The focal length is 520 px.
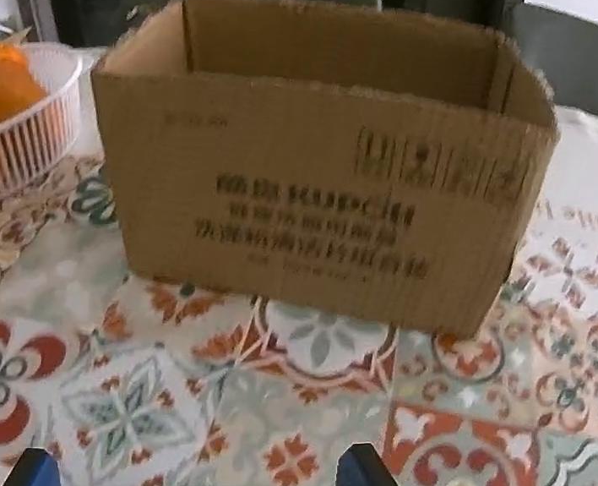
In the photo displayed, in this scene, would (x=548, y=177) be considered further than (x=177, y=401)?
Yes

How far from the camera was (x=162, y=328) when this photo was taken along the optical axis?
309 mm

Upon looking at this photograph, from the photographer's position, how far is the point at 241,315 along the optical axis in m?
0.320

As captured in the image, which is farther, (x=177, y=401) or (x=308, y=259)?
(x=308, y=259)

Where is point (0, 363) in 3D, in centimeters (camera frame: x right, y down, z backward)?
(-18.4, 7.2, -27.8)

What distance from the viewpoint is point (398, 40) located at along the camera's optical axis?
1.121 feet

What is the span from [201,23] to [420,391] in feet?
0.952

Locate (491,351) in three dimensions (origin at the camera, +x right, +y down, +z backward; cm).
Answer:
(12.5, 6.4, -31.2)

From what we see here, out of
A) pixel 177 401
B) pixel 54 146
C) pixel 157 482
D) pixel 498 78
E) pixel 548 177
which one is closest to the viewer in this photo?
pixel 157 482

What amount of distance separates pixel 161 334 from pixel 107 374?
4.2 cm

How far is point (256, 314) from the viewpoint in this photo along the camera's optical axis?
0.322 metres

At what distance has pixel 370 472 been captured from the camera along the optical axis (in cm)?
9.9

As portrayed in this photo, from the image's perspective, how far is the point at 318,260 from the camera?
0.296 m

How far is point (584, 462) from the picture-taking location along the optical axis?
0.835ft

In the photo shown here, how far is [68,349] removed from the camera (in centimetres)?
29.1

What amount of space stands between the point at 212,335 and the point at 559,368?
22.7cm

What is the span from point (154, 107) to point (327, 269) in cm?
13.0

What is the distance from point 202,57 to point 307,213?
0.177m

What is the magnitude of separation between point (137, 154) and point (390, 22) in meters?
0.195

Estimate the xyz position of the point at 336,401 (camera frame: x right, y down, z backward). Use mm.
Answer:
(22, 86, -279)

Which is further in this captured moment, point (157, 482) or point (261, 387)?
point (261, 387)

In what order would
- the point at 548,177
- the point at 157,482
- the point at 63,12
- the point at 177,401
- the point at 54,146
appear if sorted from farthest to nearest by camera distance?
the point at 63,12
the point at 548,177
the point at 54,146
the point at 177,401
the point at 157,482

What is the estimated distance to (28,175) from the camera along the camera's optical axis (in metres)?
0.414
